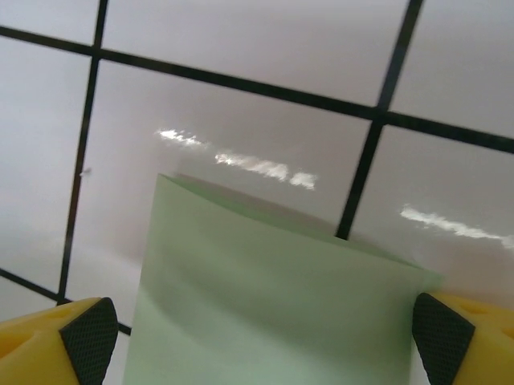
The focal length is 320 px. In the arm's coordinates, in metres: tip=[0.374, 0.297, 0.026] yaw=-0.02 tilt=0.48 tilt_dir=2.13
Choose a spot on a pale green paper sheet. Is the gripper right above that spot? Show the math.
Pale green paper sheet: at (252, 298)
Spot straight below the gripper: (273, 297)
Error right in the image ≈ -0.008 m
Error up in the image ≈ -0.001 m
Image right, in the arm's axes = (cos(yaw), sin(yaw)) = (cos(-0.02), sin(-0.02)) = (1.000, -0.020)
Image up, in the arm's axes = (-sin(yaw), cos(yaw)) = (0.020, 1.000)
Move = error right * image right + error up * image up = -0.008 * (1.000, -0.020) + (-0.001) * (0.020, 1.000) = (-0.008, -0.001) m
New position = tip + move = (0.374, 0.297) + (-0.008, -0.001) = (0.366, 0.296) m
Distance to move = sqrt((-0.008)^2 + (-0.001)^2) = 0.008 m
Lined up (within 0.02 m)? 0.008 < 0.02, so yes
